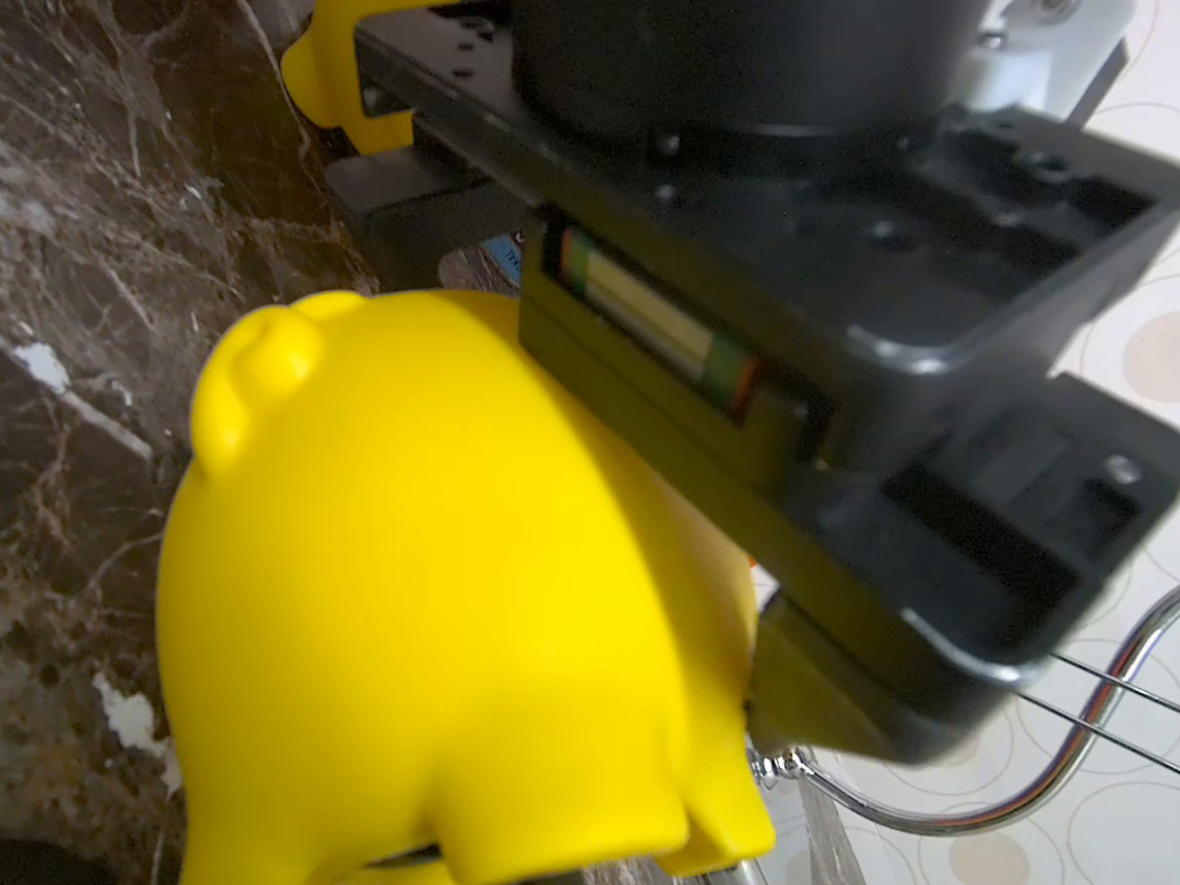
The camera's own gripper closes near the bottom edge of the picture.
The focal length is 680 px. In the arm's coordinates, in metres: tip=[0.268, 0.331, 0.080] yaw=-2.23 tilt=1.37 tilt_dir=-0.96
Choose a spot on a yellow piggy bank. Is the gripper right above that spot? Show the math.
Yellow piggy bank: pixel (455, 614)
Going straight down, the gripper lands at: (525, 853)
Offset right in the picture ≈ -0.037 m
Offset up in the picture ≈ 0.012 m
Picture right, in the arm's axes = (cos(yaw), sin(yaw)) = (cos(-2.23), sin(-2.23)) = (-0.612, -0.790)
Picture up, in the arm's axes = (-sin(yaw), cos(yaw)) = (0.790, -0.612)
Move = offset right × picture right + offset up × picture up = -0.037 × (-0.612, -0.790) + 0.012 × (0.790, -0.612) = (0.032, 0.022) m
Goal = tip + move = (0.268, 0.331) + (0.032, 0.022) = (0.300, 0.353) m
Length of the move = √(0.032² + 0.022²) = 0.039 m
Lined up (within 0.02 m)? 0.039 ≥ 0.02, so no
